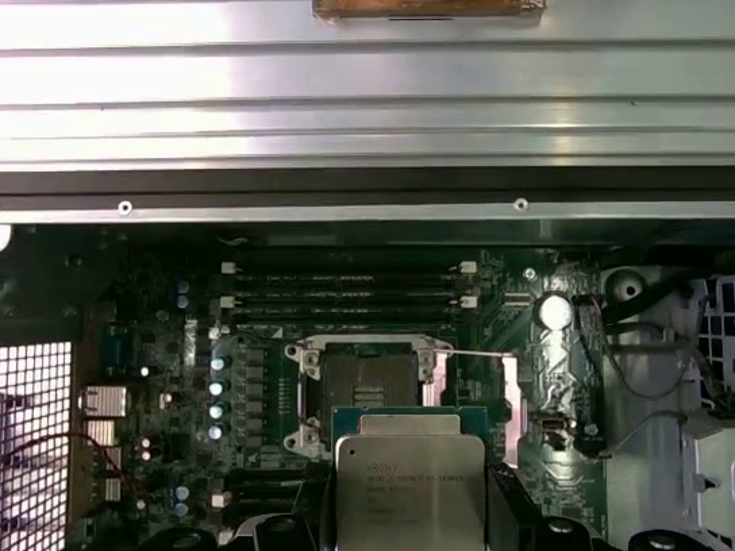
In the real scene, the spot at (489, 38) and the spot at (431, 60) are separated by 4 centimetres, point to point.
From where the picture was taken, the spot at (272, 504) is about 32 centimetres away.
Measured in 3D, the distance from the spot at (407, 511) to the spot at (229, 493) is 20 centimetres.
